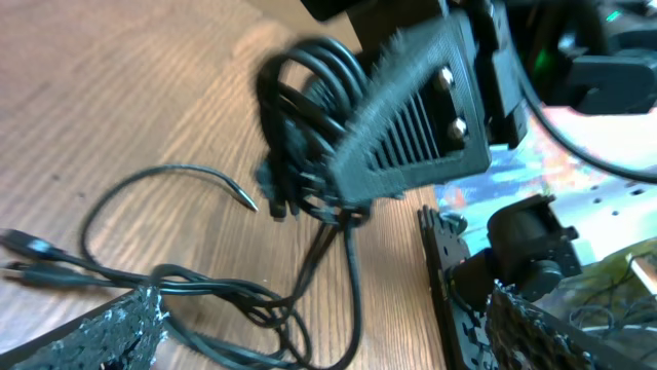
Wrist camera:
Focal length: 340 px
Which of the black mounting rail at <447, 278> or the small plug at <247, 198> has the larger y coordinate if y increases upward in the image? the small plug
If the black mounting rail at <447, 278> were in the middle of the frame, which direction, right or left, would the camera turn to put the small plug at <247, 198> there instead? left
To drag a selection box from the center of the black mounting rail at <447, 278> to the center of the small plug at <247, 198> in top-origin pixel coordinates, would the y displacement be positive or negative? negative
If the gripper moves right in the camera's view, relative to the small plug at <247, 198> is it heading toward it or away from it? away from it
